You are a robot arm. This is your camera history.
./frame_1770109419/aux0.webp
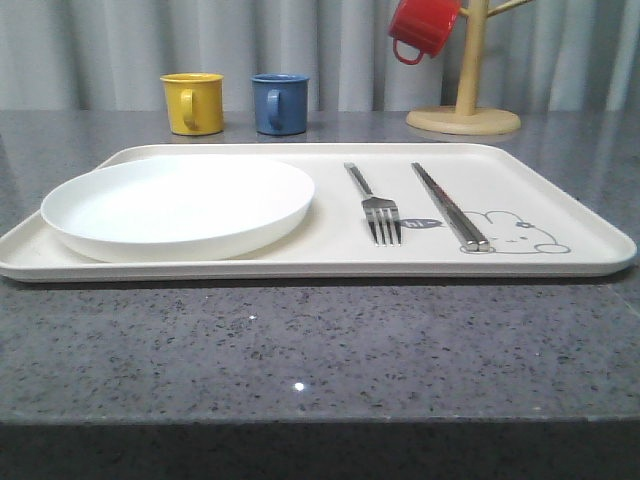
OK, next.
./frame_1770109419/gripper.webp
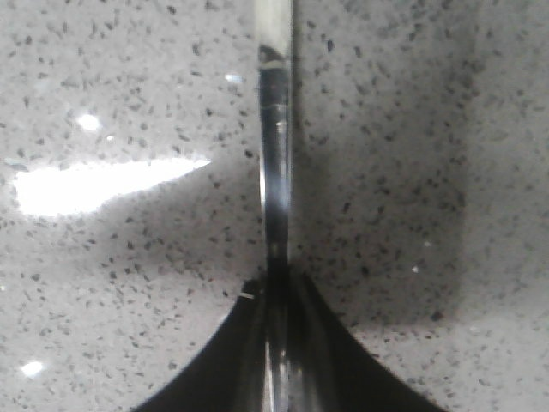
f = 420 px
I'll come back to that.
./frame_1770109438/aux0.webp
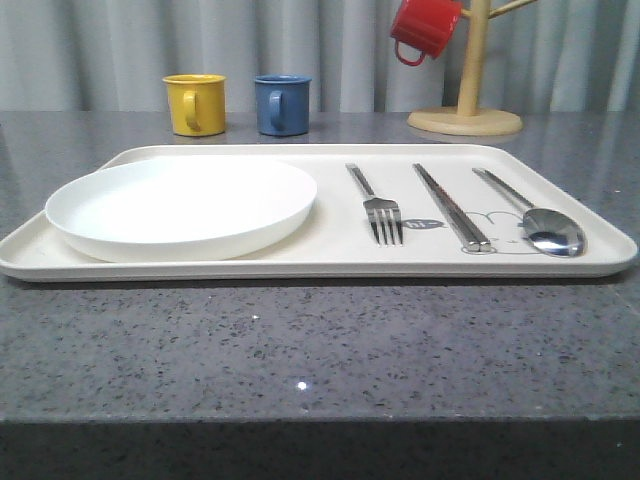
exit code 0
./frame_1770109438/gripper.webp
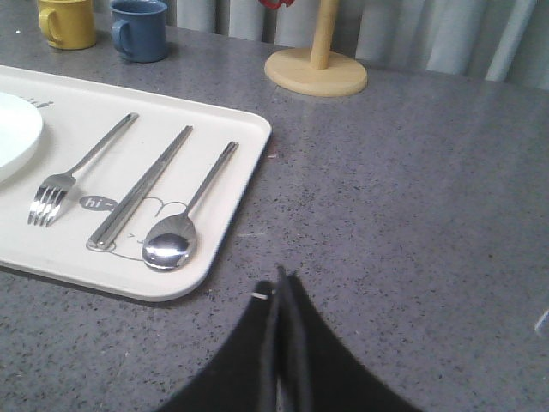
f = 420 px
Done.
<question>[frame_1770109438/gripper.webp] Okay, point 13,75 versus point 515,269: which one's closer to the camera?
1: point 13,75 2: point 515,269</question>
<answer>2</answer>
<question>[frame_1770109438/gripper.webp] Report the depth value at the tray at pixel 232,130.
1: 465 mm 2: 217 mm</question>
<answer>1</answer>
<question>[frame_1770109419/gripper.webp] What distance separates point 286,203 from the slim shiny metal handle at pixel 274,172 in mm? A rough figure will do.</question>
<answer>9 mm</answer>
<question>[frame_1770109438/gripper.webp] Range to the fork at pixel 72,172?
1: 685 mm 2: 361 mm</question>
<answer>2</answer>
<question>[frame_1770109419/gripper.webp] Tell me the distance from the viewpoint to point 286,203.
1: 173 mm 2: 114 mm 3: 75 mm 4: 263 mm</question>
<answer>2</answer>
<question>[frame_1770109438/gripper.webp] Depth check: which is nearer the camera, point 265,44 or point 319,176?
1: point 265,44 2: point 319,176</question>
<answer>2</answer>
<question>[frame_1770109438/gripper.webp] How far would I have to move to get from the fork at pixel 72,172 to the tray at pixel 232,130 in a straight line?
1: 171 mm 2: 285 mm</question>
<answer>1</answer>
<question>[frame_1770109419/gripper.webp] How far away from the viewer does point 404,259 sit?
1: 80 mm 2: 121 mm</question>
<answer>2</answer>
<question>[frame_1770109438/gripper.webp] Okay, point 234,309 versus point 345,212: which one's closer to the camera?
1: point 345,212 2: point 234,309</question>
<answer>2</answer>
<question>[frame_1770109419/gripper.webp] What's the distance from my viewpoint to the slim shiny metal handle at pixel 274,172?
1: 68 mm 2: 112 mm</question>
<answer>2</answer>
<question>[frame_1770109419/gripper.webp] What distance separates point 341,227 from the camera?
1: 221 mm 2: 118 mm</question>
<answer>2</answer>
